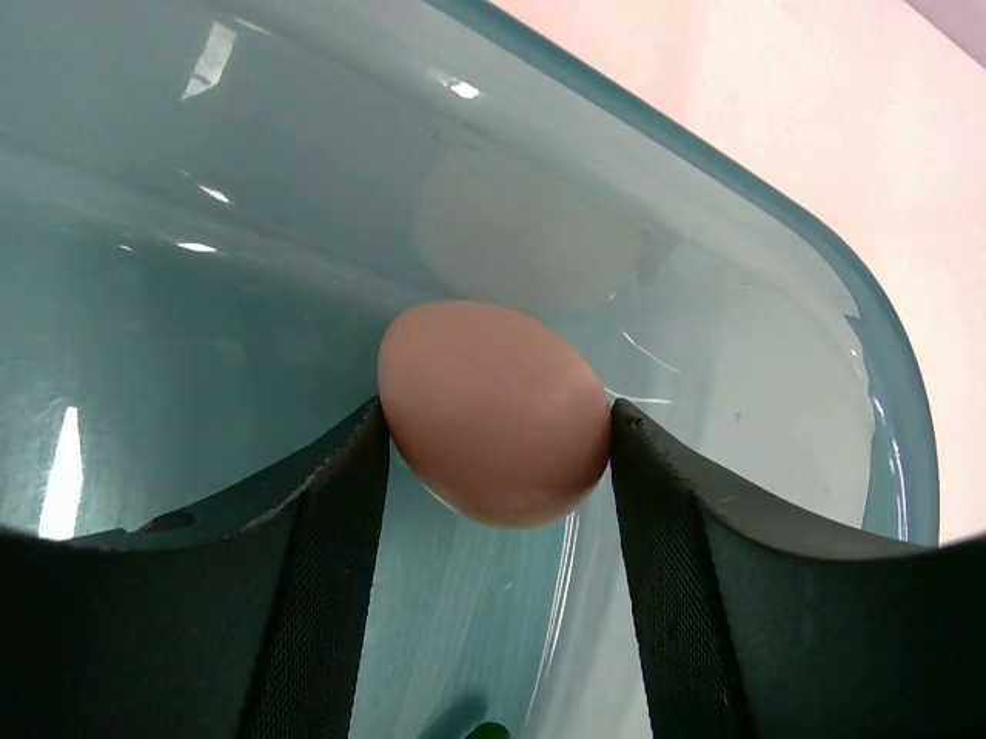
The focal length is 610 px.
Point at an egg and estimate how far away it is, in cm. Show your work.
Location: (495, 407)
Opposite edges: (399, 316), (582, 499)
Size in pixels = √((582 − 399)² + (499 − 316)²) = 259 px
Actual size ≈ 5.7 cm
Depth = focal length × actual size / size in pixels = 610 × 5.7 / 259 = 13.4 cm
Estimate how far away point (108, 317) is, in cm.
12.1
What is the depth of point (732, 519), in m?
0.072
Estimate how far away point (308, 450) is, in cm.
10.6
